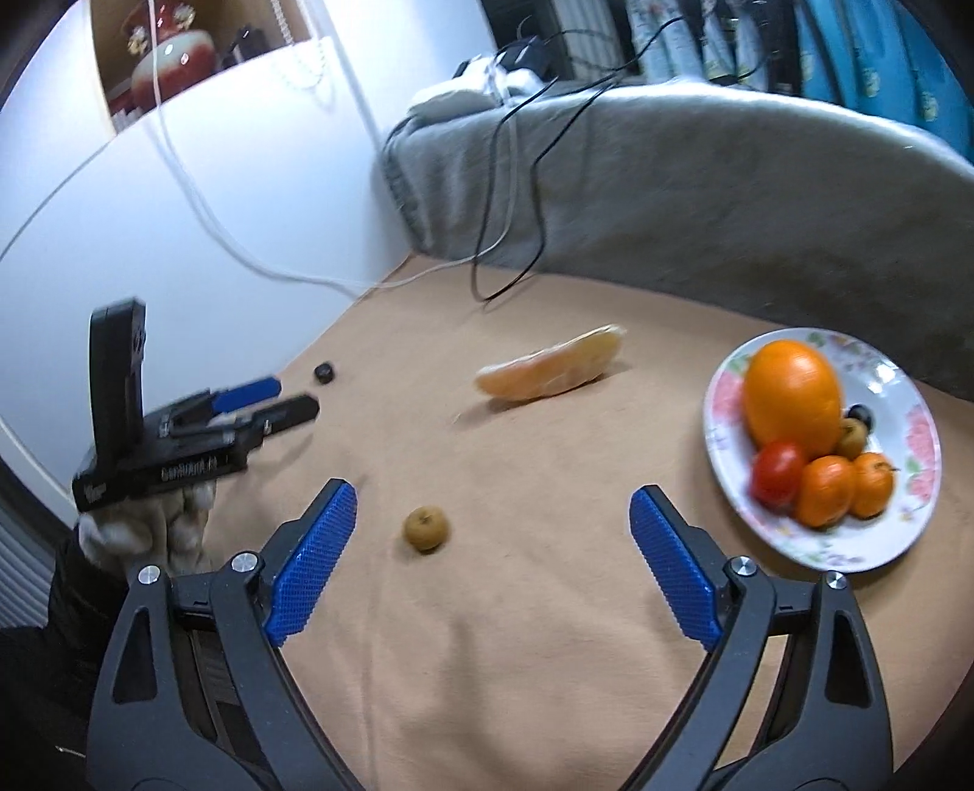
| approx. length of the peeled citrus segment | 0.10 m |
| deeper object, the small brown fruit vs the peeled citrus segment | The peeled citrus segment |
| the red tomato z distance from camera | 0.14 m |
